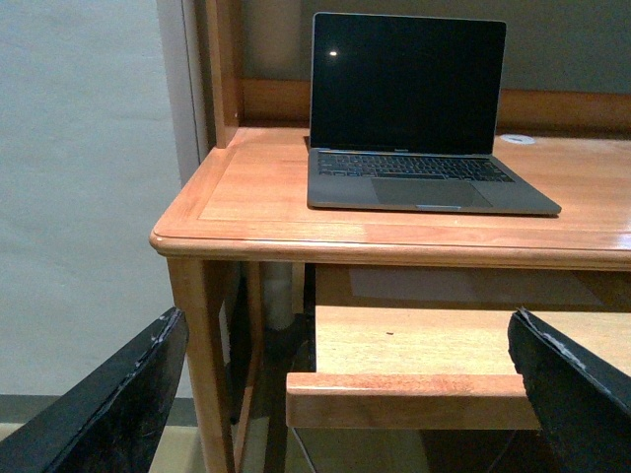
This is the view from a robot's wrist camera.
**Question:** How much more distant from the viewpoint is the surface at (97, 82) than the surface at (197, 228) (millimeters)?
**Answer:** 180

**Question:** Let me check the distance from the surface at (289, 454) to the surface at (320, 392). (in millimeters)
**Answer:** 736

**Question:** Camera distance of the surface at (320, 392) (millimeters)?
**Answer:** 288

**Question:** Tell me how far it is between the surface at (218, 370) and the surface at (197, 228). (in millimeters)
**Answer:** 198

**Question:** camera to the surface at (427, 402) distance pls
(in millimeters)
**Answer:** 292

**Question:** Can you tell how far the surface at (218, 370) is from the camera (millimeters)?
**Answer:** 494

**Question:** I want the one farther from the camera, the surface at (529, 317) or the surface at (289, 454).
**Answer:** surface at (289, 454)

